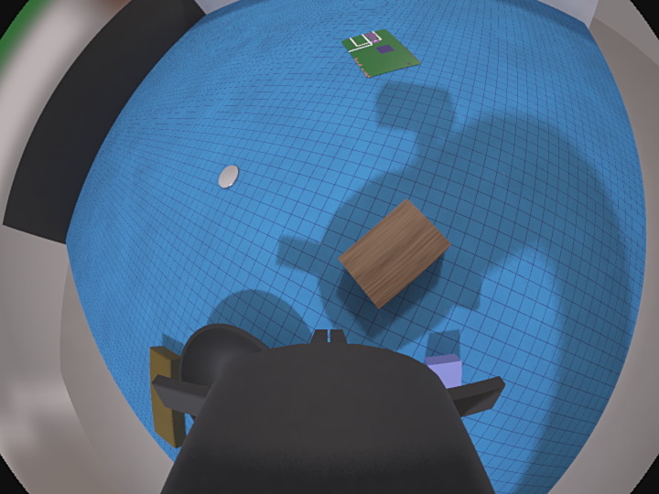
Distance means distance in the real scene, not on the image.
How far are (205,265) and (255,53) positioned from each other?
0.285m

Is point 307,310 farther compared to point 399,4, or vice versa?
point 399,4

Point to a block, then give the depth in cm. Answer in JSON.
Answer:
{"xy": [394, 252], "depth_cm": 12.0}

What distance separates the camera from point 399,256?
4.67 inches

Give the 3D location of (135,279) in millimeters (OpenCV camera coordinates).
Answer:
(-222, 37, 214)

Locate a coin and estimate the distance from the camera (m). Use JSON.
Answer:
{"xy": [229, 177], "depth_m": 0.191}

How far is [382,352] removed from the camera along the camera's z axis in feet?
0.160

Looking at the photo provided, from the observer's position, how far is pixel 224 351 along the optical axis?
15.1 cm

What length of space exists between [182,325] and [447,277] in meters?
0.208

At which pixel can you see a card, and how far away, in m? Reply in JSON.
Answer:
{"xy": [379, 53], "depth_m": 0.179}

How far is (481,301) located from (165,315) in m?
0.255

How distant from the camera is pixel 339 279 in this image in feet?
0.479

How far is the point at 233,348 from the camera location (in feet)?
0.490

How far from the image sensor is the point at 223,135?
0.212 meters

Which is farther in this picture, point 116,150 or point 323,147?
point 116,150

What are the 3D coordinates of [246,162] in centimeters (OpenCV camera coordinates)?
(-7.1, -7.3, 19.2)

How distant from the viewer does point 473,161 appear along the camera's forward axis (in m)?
0.135

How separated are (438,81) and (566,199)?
136mm

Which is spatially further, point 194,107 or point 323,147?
point 194,107

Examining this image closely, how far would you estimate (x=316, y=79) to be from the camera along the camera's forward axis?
19.3 centimetres
